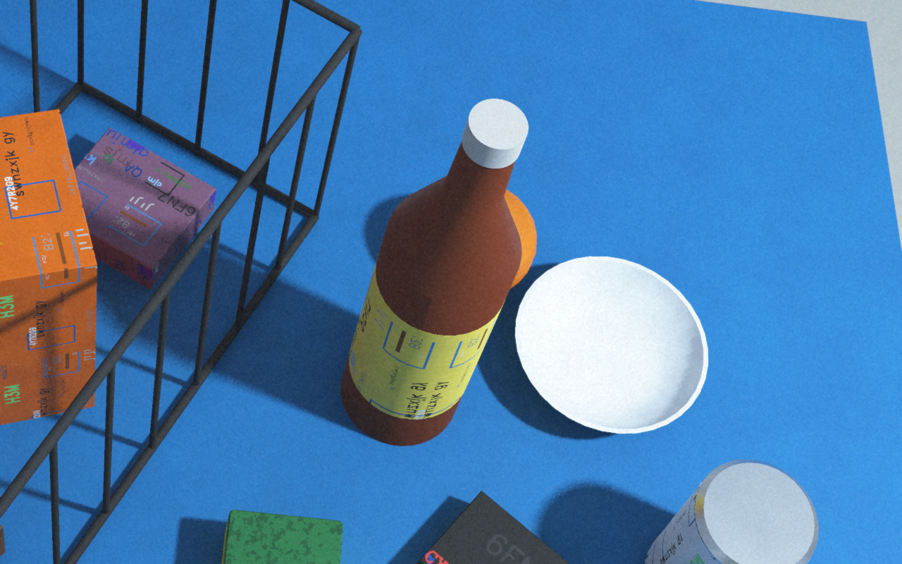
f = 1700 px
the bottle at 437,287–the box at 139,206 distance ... 10.6 inches
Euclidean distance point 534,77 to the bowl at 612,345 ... 8.7 inches
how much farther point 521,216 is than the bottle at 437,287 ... 7.5 inches
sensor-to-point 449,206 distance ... 34.5 inches
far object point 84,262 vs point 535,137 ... Point 535,137
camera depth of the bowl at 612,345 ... 44.4 inches
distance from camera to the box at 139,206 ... 42.7 inches
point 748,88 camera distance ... 49.8 inches
